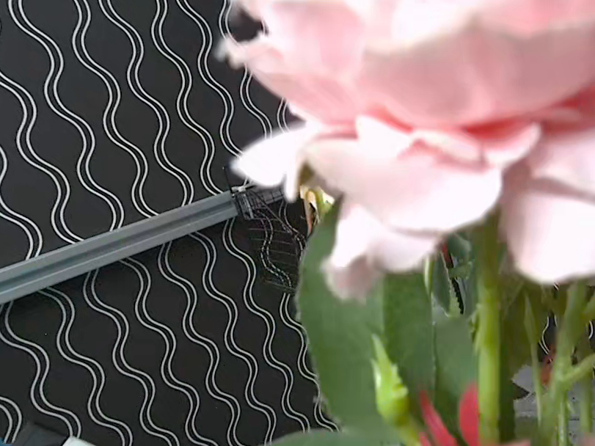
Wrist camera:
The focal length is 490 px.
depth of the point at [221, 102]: 69.1 centimeters
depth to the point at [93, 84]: 63.4 centimeters
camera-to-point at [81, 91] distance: 63.0 centimeters
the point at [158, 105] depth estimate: 66.1 centimeters
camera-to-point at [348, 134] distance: 7.1 centimeters
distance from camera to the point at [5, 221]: 60.5 centimeters
